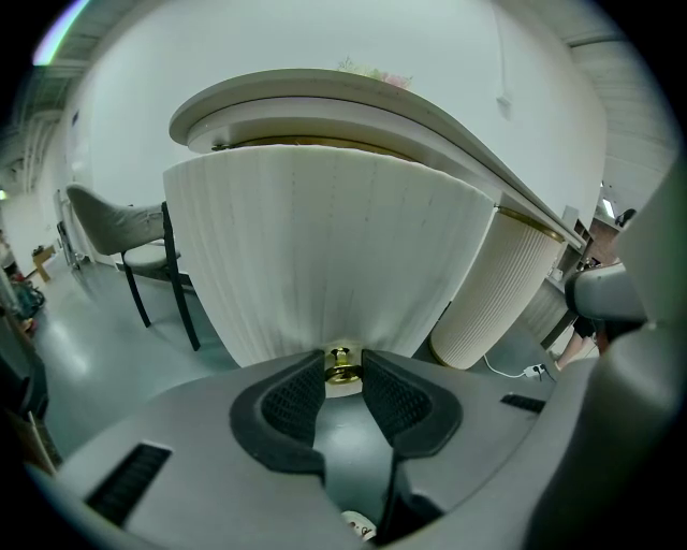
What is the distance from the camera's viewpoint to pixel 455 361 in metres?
0.644

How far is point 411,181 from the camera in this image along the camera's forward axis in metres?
0.062

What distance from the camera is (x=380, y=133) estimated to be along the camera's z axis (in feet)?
0.365

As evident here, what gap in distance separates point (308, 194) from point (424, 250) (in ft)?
0.217

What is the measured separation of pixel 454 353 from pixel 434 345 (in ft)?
0.383

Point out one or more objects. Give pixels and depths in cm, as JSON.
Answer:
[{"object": "drawer", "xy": [323, 252], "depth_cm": 7.4}]

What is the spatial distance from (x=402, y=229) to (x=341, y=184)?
3.6 centimetres

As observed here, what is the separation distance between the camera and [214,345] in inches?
25.72

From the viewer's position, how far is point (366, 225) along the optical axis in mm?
71

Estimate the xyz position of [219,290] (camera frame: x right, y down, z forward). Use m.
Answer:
(-0.079, 0.012, 0.091)

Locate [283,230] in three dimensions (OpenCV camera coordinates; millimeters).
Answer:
(-26, -19, 69)

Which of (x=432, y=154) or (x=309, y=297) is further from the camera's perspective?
(x=432, y=154)

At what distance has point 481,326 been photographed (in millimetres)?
528

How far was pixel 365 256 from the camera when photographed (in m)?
0.079

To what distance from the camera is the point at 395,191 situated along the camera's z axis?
6.4 centimetres

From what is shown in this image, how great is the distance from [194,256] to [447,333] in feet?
2.921

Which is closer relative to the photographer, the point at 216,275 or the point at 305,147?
the point at 305,147

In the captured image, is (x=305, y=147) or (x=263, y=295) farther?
(x=263, y=295)
